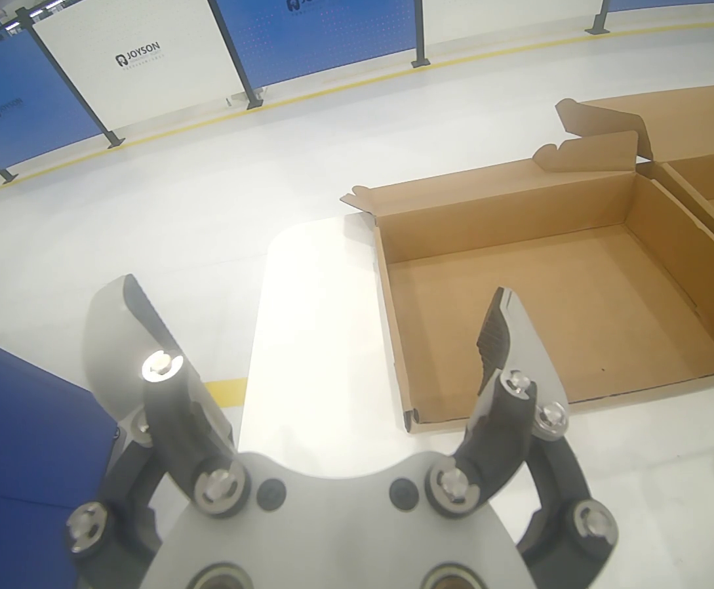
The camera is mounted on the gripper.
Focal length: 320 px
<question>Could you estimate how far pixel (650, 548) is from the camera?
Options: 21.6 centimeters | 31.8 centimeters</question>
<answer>21.6 centimeters</answer>
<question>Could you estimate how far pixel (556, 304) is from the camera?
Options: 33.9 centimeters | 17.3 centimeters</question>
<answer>33.9 centimeters</answer>
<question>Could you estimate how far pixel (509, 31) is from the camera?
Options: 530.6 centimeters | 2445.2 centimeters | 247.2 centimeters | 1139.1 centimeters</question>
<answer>247.2 centimeters</answer>
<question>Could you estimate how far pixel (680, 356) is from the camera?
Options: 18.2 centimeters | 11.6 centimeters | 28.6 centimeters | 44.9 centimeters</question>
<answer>28.6 centimeters</answer>
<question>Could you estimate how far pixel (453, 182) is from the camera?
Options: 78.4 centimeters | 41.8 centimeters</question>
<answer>41.8 centimeters</answer>
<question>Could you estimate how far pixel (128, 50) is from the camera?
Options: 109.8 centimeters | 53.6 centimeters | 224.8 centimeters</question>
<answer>224.8 centimeters</answer>
